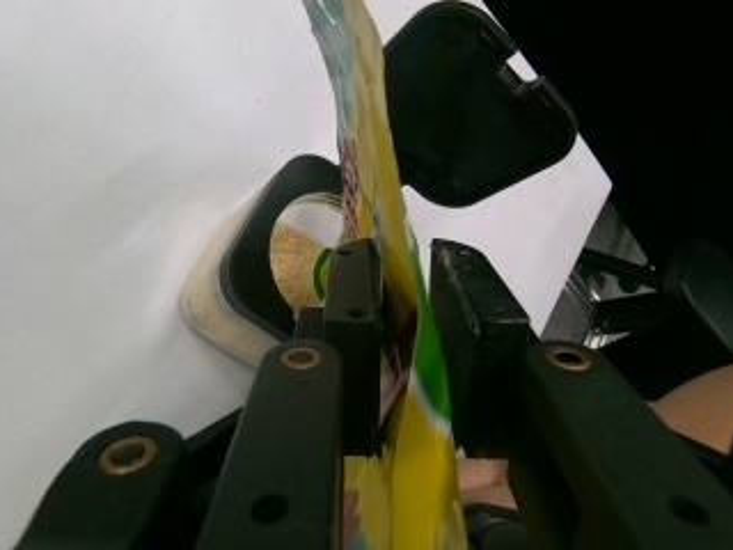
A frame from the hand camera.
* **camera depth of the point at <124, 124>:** 24 centimeters
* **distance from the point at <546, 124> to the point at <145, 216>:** 19 centimeters
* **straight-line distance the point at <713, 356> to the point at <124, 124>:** 45 centimeters
